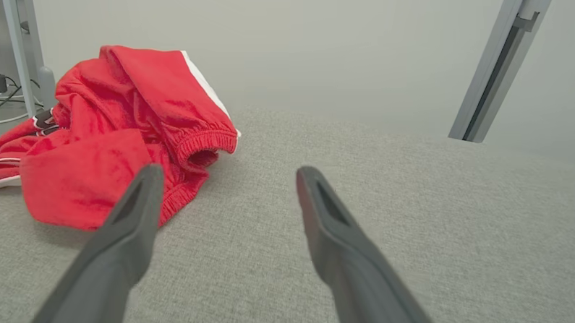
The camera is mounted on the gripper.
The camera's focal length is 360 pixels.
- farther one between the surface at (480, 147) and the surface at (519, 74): the surface at (519, 74)
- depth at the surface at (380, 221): 11.7in
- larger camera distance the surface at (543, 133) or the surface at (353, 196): the surface at (543, 133)
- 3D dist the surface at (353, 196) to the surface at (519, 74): 23.0in
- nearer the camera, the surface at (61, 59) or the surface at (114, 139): the surface at (114, 139)
